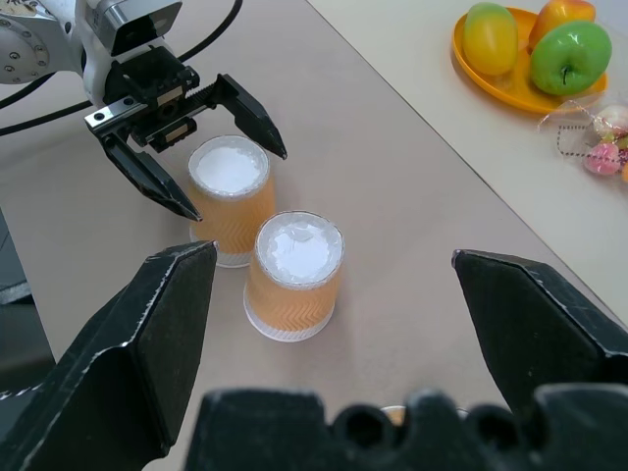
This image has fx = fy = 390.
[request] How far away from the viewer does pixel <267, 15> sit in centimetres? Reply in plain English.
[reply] Pixel <267, 15> sits about 47.9 centimetres away.
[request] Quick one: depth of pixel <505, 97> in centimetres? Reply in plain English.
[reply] Around 42.8 centimetres.
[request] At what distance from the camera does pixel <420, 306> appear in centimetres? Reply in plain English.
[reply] It's about 31.2 centimetres away.
